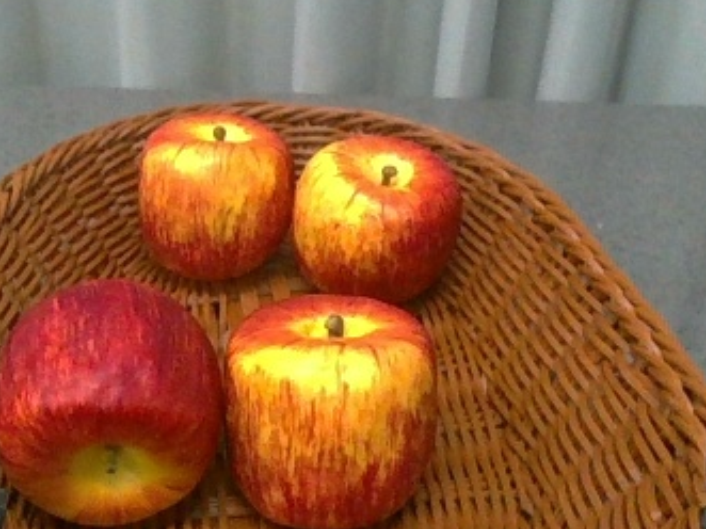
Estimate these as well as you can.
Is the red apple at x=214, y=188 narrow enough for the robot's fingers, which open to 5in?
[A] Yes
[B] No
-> A
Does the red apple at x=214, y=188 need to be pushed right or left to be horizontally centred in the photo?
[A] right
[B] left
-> A
